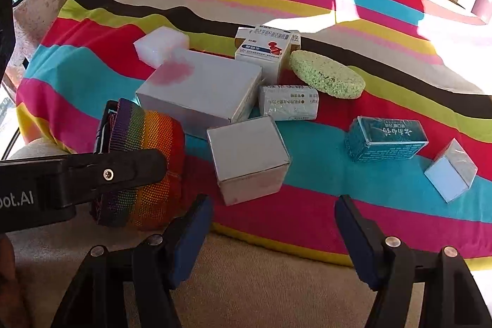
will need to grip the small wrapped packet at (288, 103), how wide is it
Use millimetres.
I'd put it at 28 mm.

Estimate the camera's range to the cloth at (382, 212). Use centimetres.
Its depth is about 15 cm.

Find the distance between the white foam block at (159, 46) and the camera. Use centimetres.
The depth is 20 cm.

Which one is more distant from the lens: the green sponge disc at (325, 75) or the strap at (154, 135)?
The green sponge disc is the more distant one.

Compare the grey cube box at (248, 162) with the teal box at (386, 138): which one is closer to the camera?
That would be the grey cube box.

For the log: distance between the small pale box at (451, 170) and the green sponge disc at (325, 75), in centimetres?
approx 14 cm

